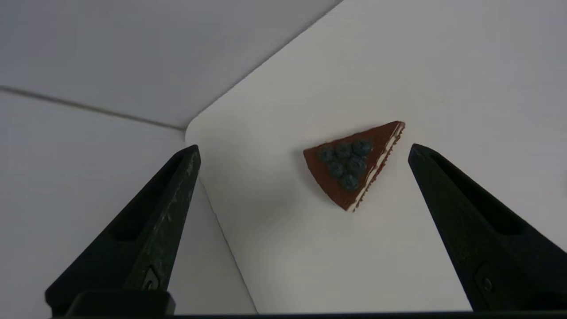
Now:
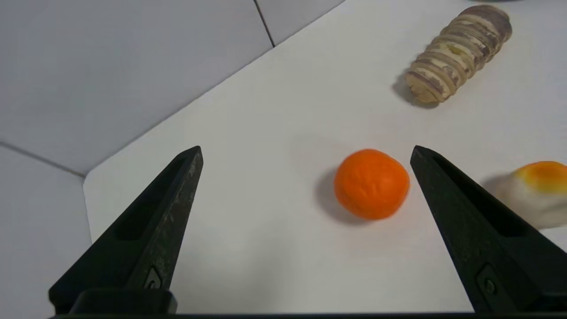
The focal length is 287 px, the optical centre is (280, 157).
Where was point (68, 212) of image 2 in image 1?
hidden
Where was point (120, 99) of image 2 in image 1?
[228, 25]
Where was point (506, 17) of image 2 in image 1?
out of view
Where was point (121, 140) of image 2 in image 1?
[223, 81]
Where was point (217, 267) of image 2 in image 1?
[396, 269]
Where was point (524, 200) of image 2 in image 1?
out of view
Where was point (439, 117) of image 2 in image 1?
out of view
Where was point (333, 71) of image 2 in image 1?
out of view
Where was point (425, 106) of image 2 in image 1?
out of view
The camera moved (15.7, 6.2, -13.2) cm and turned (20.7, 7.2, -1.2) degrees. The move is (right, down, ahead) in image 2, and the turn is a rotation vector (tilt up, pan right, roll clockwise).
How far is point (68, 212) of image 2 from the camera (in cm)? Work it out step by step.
Match in image 1: hidden, so can't triangulate
Depth by eye ≈ 43.2 cm
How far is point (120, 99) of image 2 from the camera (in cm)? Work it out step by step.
Match in image 1: (228, 25)
Lens distortion: small
Corrected for the turn = (228, 25) rotated by (-20.7, -7.2, 1.2) degrees = (198, 134)
Disparity in x = 198 - 120 = 78 px
Pixels from centre = 198 - 280 = -82 px
Depth = (focal length · move right - pixels from centre · move ahead) / disparity = (287 · 15.7 - (-82) · (-13.2)) / 78 = (4505.9 - 1082.4) / 78 = 3423.5 / 78 = 43.9 cm
